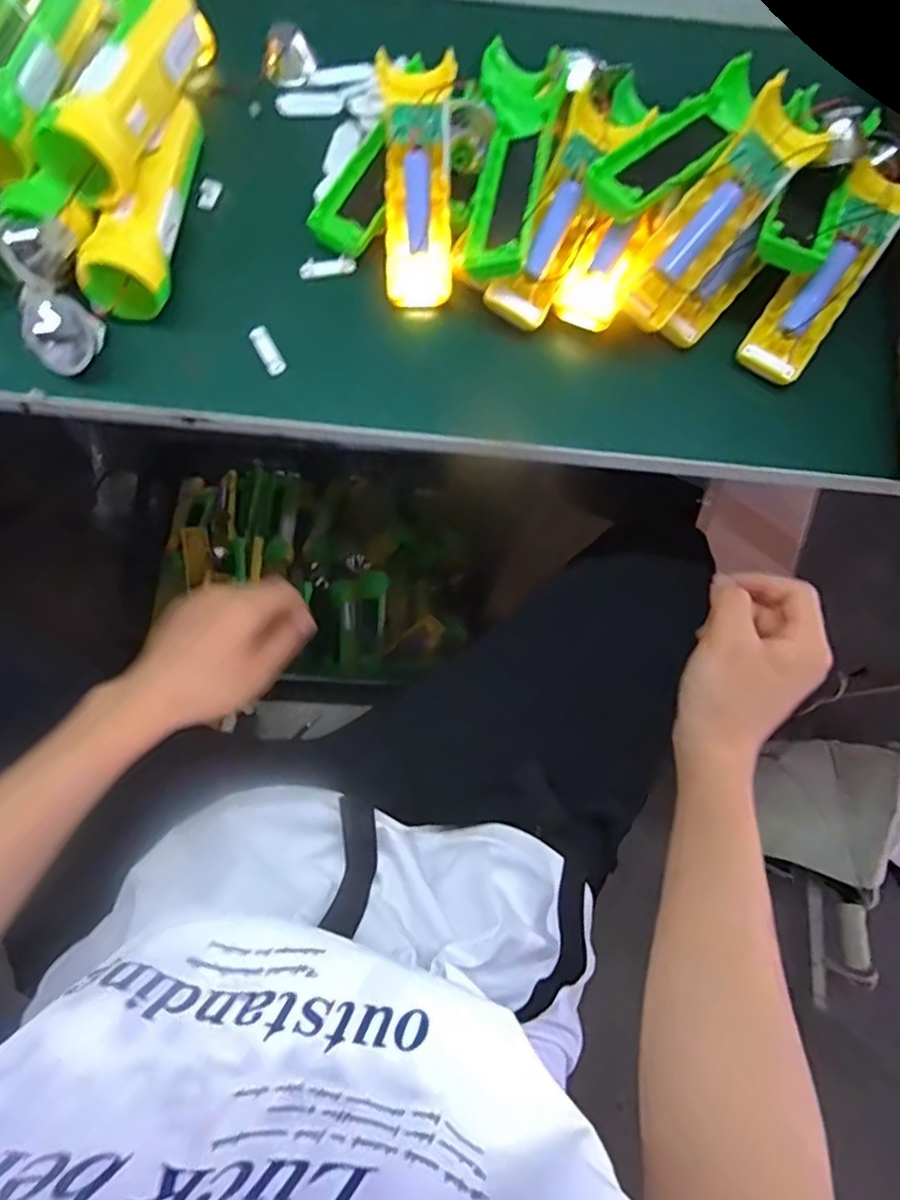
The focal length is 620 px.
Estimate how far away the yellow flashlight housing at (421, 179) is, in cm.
42.1
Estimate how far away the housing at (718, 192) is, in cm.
38.7
